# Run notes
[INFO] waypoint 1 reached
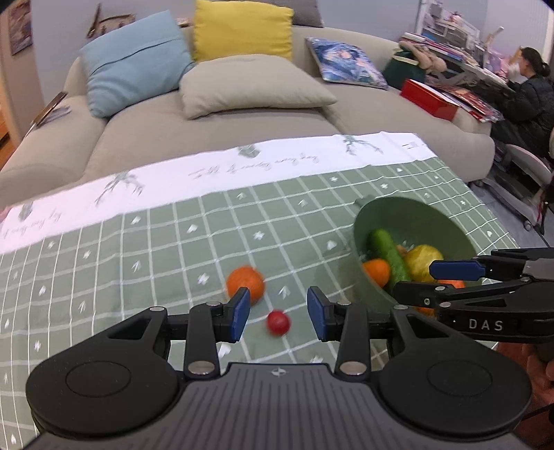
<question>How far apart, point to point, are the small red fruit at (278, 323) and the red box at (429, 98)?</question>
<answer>44.2 inches</answer>
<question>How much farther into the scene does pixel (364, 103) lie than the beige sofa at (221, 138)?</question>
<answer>9.8 inches</answer>
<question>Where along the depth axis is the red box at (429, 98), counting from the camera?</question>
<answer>34.7 inches</answer>
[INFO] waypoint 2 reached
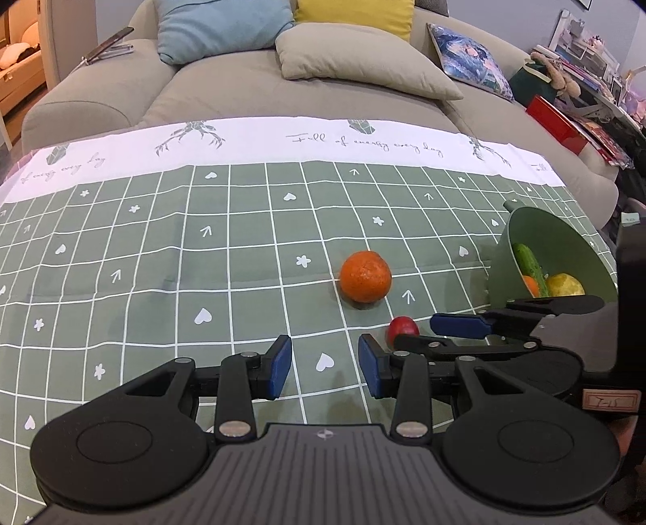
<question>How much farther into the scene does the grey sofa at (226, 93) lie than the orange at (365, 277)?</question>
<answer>10.8 inches</answer>
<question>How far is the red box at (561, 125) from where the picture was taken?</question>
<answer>29.7 inches</answer>
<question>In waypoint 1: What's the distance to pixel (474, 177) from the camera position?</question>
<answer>40.6 inches</answer>
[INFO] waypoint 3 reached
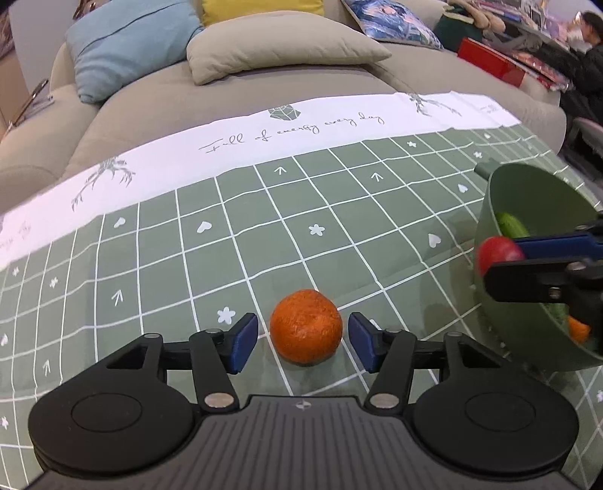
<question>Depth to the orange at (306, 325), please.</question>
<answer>6.3 inches</answer>
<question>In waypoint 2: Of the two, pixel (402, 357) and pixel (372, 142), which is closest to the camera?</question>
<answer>pixel (402, 357)</answer>
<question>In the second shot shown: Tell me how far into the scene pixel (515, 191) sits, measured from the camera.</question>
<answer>18.2 inches</answer>
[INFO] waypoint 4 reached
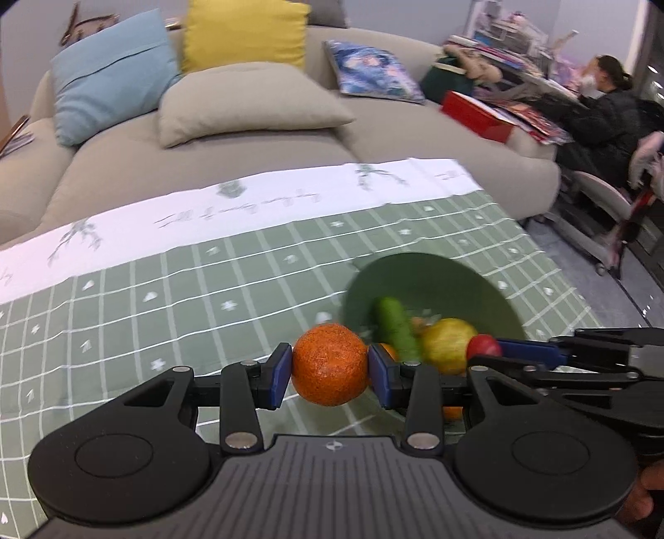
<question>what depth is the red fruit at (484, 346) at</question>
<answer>7.3 inches</answer>
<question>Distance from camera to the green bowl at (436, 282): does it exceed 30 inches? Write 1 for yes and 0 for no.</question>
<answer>0</answer>
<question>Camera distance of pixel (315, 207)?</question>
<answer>19.5 inches</answer>
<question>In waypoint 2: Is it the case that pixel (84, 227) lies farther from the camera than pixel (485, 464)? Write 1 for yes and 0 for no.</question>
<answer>1</answer>
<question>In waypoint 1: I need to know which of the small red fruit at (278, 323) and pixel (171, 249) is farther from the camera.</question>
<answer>pixel (171, 249)</answer>
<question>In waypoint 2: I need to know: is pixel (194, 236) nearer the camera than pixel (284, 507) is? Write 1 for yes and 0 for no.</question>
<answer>0</answer>
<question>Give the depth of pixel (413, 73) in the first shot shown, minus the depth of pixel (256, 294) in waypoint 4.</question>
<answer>24.9 inches</answer>
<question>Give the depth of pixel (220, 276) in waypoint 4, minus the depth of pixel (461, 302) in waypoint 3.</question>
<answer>6.5 inches</answer>
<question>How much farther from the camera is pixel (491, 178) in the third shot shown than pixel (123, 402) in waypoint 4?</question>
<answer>4.4 inches</answer>
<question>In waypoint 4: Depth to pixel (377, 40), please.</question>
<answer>42.0 inches</answer>
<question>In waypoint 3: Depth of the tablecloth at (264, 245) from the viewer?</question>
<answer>9.5 inches</answer>
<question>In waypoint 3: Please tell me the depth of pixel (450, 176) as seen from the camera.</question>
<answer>12.0 inches</answer>
